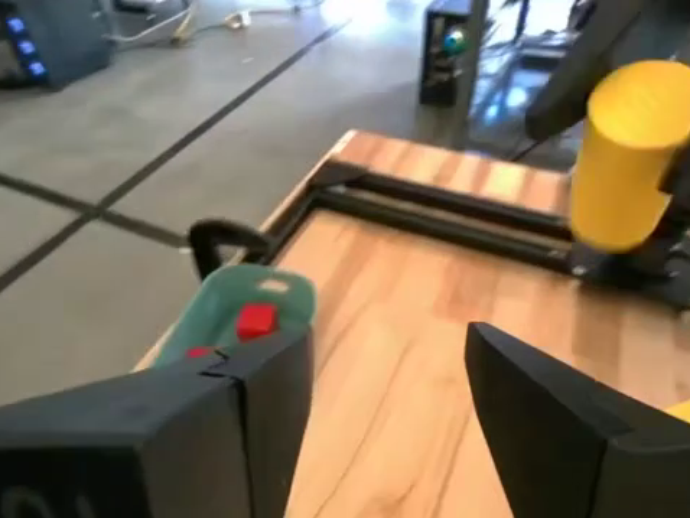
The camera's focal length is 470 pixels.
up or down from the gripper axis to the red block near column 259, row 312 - down
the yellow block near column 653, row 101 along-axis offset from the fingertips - 1.1 inches
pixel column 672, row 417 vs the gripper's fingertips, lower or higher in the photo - lower
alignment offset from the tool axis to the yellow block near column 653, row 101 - right by 2.6 inches; up by 2.1 inches
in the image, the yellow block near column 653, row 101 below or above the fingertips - above
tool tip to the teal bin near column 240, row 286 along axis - 12.3 inches
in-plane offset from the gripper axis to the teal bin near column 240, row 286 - left by 4.4 inches; down by 4.5 inches
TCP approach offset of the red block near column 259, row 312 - 11.6 inches
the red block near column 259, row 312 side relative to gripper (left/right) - left
